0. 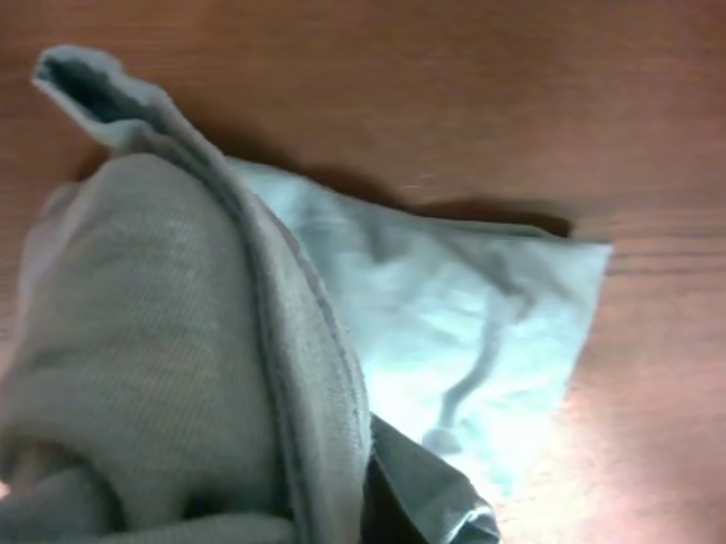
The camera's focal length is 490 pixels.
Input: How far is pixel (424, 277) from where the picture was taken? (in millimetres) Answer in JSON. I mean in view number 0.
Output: {"answer_mm": 242}
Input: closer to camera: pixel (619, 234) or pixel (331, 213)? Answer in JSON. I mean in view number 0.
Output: {"answer": "pixel (331, 213)"}
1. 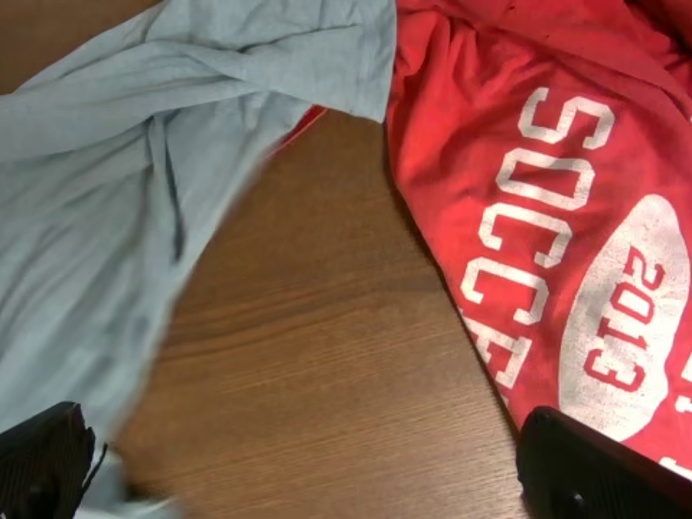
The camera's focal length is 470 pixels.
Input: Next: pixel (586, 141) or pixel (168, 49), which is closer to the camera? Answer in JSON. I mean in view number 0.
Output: {"answer": "pixel (168, 49)"}
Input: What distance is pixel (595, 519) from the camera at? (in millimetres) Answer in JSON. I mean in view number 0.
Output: {"answer_mm": 343}
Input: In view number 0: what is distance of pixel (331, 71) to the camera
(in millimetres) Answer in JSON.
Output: {"answer_mm": 202}
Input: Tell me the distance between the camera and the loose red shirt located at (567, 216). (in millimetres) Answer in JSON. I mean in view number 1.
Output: {"answer_mm": 277}
